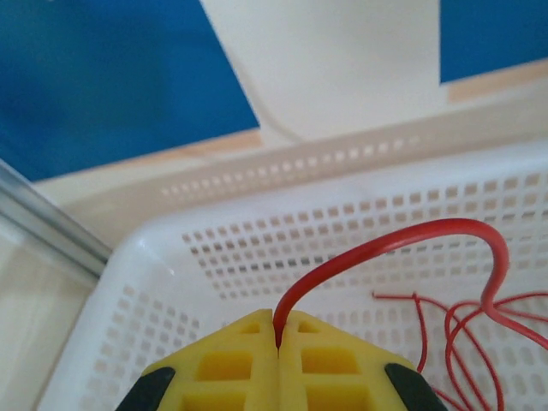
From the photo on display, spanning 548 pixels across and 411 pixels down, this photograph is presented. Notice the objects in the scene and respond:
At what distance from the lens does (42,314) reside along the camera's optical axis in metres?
0.360

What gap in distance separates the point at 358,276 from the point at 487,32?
0.579ft

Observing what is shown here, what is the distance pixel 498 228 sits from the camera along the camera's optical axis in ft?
0.698

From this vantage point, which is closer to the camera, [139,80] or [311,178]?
[139,80]

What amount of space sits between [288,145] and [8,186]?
0.277m

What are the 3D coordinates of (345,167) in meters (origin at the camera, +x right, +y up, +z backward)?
(0.057, 0.030, -0.272)

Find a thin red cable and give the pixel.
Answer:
(385, 248)

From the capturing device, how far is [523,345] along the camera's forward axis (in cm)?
20.9

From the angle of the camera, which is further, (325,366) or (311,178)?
(311,178)

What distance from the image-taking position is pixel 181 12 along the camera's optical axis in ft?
0.635

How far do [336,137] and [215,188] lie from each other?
0.122 m

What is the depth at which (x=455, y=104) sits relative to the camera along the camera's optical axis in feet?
0.721

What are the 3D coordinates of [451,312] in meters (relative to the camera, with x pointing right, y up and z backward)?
(0.124, -0.075, -0.233)

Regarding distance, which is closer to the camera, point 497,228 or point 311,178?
point 497,228

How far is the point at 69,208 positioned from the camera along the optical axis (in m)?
0.363

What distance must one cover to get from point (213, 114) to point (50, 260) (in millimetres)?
275

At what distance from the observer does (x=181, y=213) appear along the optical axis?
0.854 ft

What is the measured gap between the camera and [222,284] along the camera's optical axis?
289 mm
